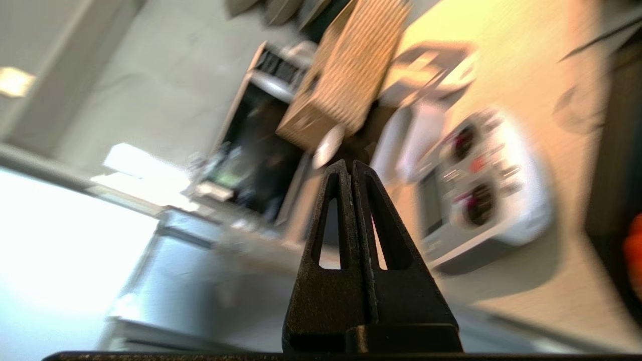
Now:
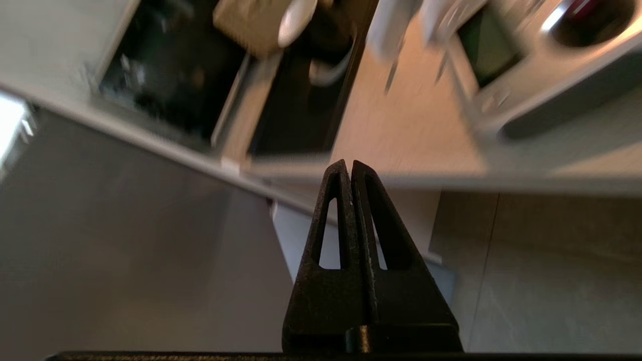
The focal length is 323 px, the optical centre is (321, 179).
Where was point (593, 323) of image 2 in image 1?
out of view
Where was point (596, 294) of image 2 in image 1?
out of view
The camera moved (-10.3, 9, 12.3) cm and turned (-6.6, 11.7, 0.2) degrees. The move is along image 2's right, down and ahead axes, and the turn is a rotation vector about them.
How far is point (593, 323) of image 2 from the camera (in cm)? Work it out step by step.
Same point in image 1: out of view, so can't triangulate
Depth ≈ 79.9 cm
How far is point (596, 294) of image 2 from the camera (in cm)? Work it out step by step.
Same point in image 1: out of view, so can't triangulate
Depth ≈ 81.5 cm
